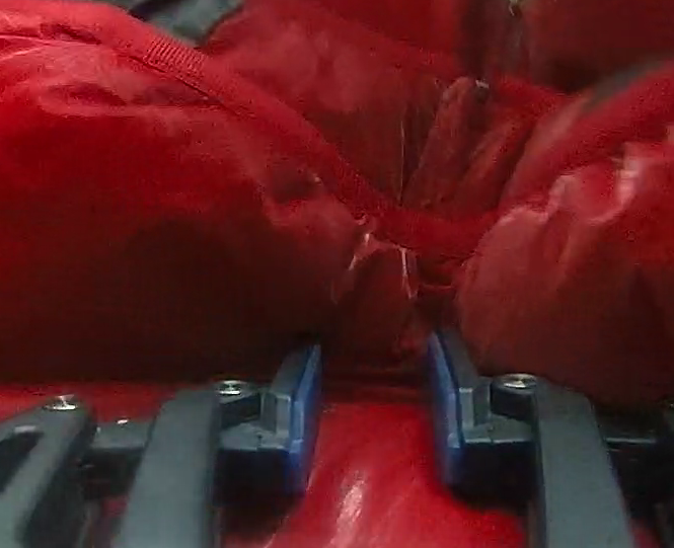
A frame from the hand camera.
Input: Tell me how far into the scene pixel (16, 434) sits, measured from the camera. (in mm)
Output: 83 mm
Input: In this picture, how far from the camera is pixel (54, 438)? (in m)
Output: 0.083 m
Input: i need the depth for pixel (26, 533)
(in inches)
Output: 2.6 in
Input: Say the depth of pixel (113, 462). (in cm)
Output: 8.5 cm
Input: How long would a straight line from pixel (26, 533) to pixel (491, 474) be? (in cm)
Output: 5.4 cm
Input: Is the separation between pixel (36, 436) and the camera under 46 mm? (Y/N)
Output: N
